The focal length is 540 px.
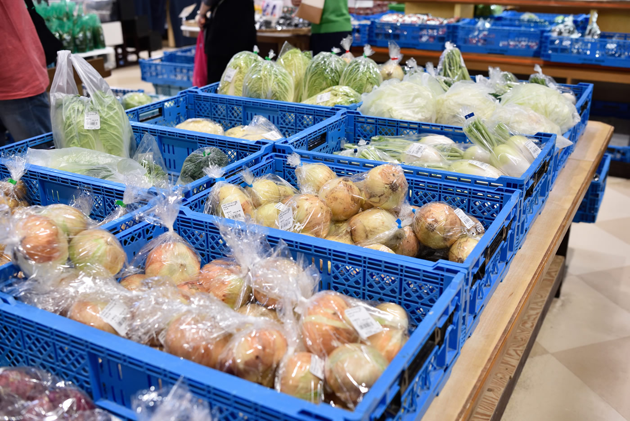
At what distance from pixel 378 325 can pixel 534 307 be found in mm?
1605

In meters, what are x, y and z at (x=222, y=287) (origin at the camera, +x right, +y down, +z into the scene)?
(-0.20, 0.17, 1.18)

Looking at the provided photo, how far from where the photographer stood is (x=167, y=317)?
1.03 m

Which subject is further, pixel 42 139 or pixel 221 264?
pixel 42 139

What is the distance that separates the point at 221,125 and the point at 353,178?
3.34 ft

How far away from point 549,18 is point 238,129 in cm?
439

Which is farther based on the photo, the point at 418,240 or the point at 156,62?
the point at 156,62

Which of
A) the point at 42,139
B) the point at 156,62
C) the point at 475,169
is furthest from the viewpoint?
the point at 156,62

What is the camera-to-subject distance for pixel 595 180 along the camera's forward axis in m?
3.04

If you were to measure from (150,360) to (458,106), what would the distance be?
180 cm

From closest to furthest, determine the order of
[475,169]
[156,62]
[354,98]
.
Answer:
[475,169], [354,98], [156,62]

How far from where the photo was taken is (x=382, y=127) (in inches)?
89.0

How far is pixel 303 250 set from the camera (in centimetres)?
126

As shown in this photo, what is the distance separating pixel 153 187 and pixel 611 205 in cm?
360

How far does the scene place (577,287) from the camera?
3018mm

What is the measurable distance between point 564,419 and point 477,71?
3.35 meters

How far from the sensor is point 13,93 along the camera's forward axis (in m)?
2.53

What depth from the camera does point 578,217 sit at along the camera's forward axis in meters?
3.19

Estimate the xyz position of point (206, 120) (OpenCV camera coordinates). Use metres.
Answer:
(-0.46, -0.38, 2.33)

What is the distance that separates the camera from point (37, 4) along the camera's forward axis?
6086 millimetres

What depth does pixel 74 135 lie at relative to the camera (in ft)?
6.61

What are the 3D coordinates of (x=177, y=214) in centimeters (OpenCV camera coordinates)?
(-35, 1, 138)

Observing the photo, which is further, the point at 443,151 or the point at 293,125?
the point at 293,125
